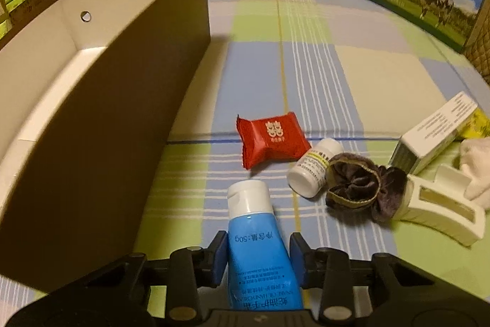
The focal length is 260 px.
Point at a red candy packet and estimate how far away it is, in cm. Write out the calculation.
Pixel: (272, 140)
Edge pixels: (270, 117), (277, 160)
Size in the image = √((277 − 270)² + (160 − 117)²) = 44 px
Physical size ≈ 3.7 cm
Depth = focal length × physical size ÷ size in the image = 260 × 3.7 ÷ 44 = 21.9 cm
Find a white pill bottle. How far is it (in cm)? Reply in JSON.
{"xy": [312, 168], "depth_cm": 18.8}
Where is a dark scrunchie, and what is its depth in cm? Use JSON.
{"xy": [362, 186], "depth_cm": 16.7}
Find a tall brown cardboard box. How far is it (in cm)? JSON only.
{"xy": [100, 125], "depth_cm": 12.2}
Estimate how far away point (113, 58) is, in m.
0.121
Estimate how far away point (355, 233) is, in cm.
18.6
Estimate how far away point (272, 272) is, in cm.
12.1
